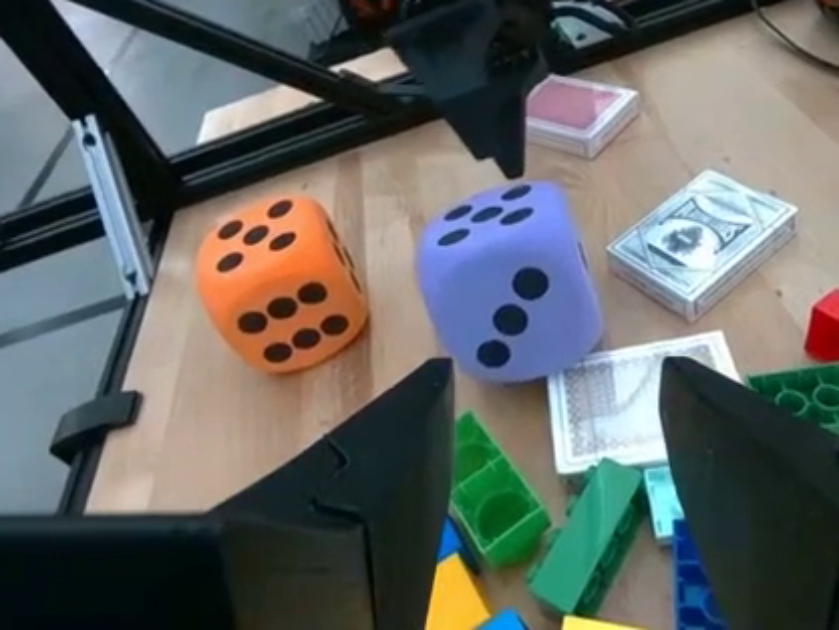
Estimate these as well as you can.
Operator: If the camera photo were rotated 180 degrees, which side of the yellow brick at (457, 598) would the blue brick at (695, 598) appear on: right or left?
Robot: left
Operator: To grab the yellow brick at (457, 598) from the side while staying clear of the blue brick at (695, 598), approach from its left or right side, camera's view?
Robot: left
